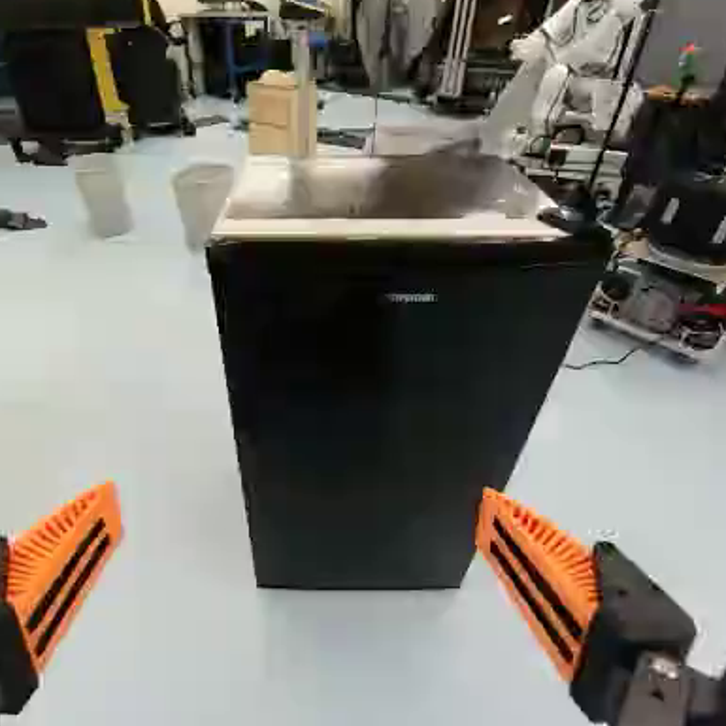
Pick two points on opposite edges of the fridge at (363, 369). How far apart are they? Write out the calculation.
Real span ≈ 45.8 cm
Endpoints: (225, 382), (566, 352)
Span in pixels = √((566 − 225)² + (382 − 352)²) = 342 px
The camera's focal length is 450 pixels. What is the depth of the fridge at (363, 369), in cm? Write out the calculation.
Depth = focal length × real span / span in pixels = 450 × 45.8 / 342 = 60.3 cm
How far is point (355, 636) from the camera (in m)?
0.920
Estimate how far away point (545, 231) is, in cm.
53.9
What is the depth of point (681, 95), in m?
2.024
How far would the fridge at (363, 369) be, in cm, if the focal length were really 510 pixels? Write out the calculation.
Depth = focal length × real span / span in pixels = 510 × 45.8 / 342 = 68.3 cm
